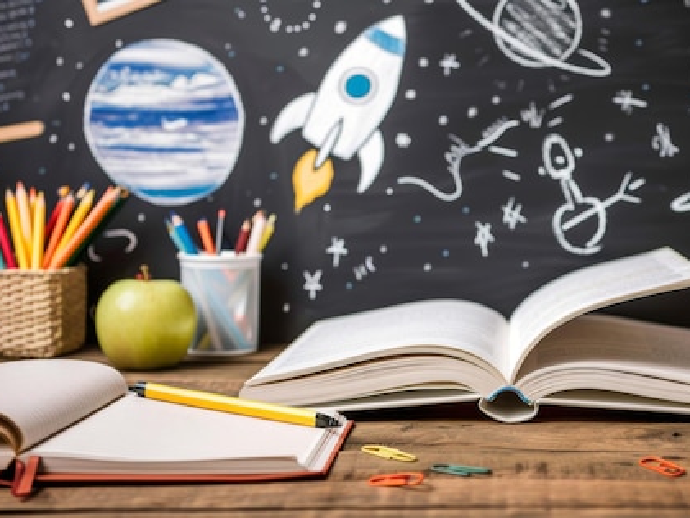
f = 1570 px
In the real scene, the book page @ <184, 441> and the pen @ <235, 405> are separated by 6.3 cm, point to point.
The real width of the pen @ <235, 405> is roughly 0.9 cm.
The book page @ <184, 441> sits 86.7 cm from the camera.
